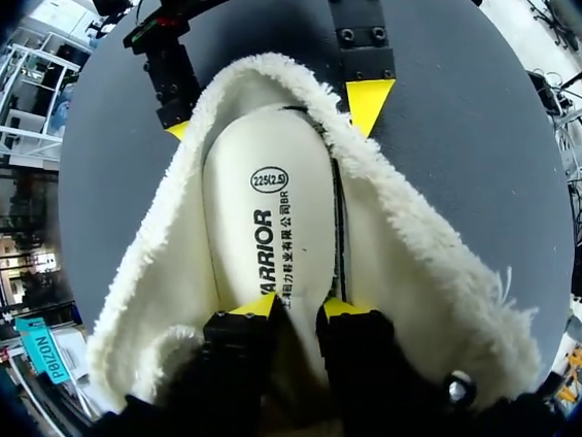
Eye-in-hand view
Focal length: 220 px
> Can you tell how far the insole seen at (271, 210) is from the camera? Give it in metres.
Approximately 0.090 metres.
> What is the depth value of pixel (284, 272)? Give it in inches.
Approximately 3.6 inches.
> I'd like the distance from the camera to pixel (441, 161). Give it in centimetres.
Approximately 9.7 centimetres.
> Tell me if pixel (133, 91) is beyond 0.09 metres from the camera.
Yes.
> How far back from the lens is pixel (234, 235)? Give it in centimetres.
Approximately 9.4 centimetres.
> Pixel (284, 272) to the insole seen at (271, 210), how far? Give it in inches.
Approximately 1.1 inches.
